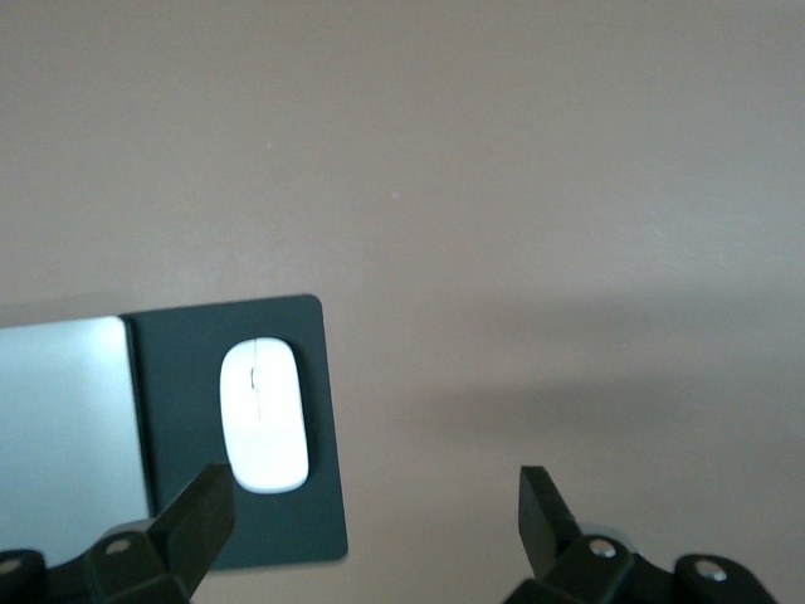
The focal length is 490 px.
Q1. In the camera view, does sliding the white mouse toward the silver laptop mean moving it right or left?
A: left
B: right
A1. A

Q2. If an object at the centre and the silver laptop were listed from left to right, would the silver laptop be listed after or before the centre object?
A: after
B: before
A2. B

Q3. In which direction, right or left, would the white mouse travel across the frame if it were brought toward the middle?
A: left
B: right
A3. B

